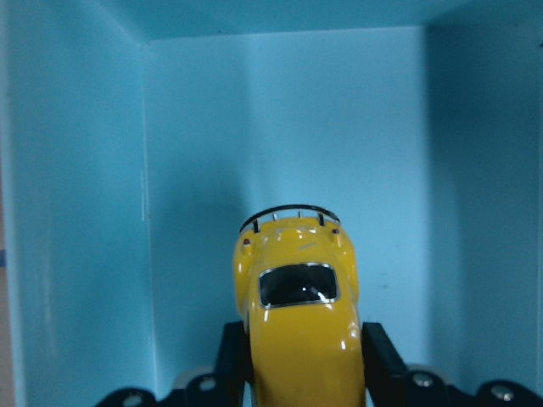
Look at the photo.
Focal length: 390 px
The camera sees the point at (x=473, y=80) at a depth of 21.2 cm.
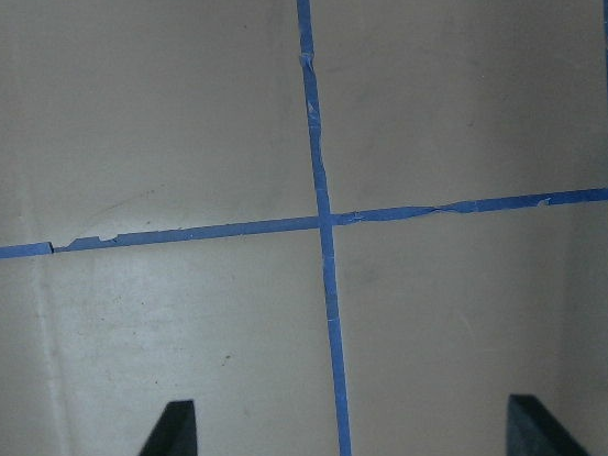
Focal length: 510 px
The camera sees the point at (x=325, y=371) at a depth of 44.0 cm.
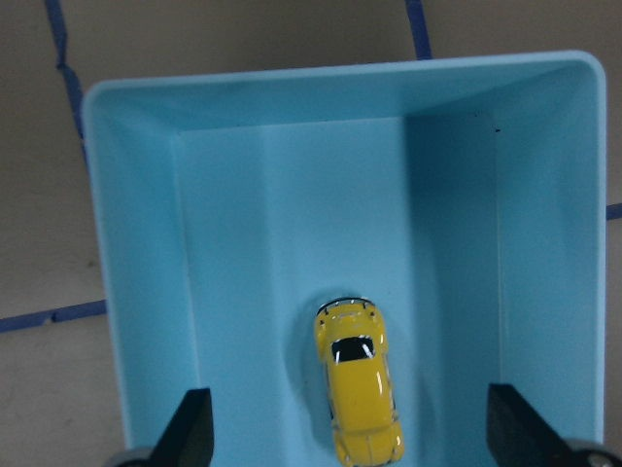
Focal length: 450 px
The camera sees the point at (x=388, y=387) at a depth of 28.4 cm.
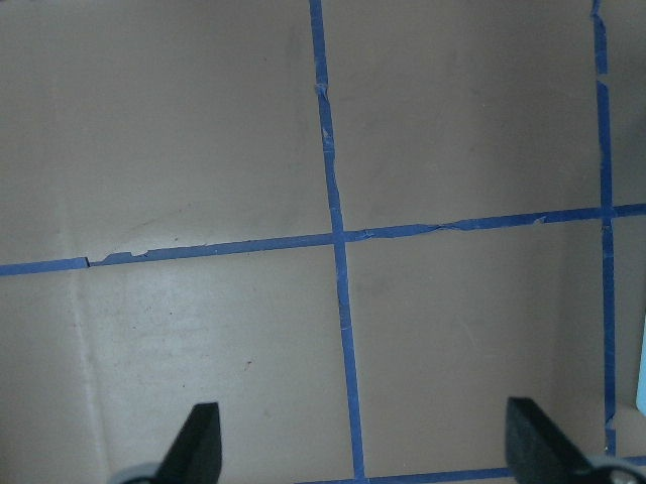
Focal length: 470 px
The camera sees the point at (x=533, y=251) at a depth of 41.8 cm.
